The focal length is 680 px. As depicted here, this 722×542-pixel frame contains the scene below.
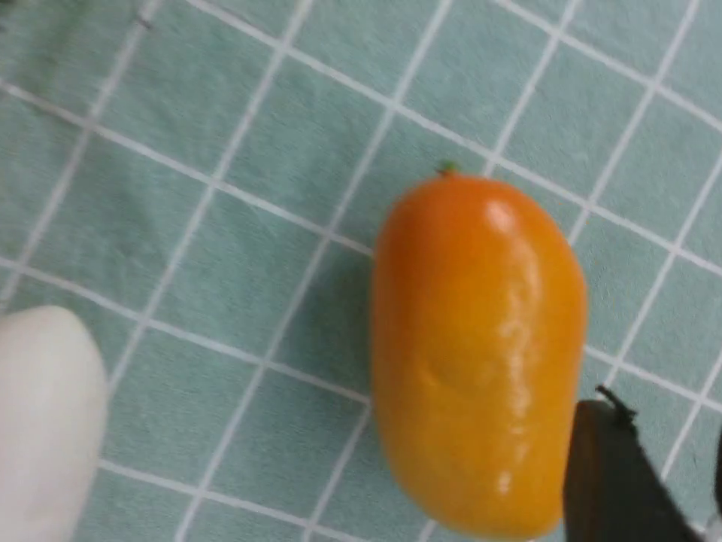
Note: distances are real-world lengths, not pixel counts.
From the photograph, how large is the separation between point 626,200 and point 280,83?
0.414ft

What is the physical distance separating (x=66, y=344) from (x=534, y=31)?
0.572 feet

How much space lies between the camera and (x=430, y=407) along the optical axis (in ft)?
0.57

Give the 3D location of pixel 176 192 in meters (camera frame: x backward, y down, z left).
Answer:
(-0.216, -0.024, 0.057)

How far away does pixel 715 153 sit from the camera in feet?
0.79

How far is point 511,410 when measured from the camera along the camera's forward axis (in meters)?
0.17

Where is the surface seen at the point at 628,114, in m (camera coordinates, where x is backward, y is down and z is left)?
(-0.234, -0.055, -0.094)

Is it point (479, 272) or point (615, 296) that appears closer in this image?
point (479, 272)

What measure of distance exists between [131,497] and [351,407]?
0.07m

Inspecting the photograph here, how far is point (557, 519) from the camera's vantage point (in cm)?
18.9

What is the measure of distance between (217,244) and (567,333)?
0.365 feet

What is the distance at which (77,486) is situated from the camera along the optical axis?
0.19m

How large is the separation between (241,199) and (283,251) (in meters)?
0.02

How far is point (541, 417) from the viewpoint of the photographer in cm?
17.5

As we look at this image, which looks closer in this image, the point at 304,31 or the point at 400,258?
the point at 400,258

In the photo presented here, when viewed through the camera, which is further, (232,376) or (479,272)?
(232,376)

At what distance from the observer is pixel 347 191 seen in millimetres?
224

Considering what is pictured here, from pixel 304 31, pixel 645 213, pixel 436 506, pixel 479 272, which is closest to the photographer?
pixel 479 272

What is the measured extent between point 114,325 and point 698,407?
0.21 meters

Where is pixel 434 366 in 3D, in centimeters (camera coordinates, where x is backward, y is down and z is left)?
(-17.1, 2.4, -1.9)

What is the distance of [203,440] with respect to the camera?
0.739 ft

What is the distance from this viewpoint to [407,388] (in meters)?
0.18

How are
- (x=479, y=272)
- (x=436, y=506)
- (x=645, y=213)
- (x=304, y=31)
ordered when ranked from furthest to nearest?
(x=645, y=213)
(x=304, y=31)
(x=436, y=506)
(x=479, y=272)
